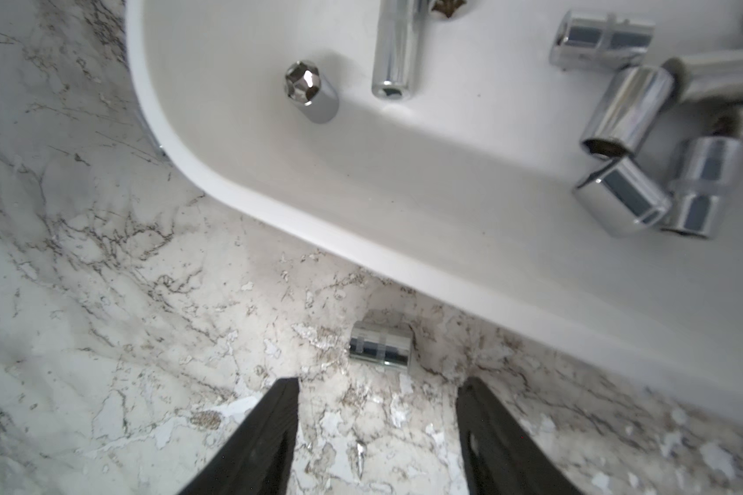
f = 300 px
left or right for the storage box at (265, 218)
Left.
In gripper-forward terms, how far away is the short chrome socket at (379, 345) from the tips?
Around 2.3 cm.
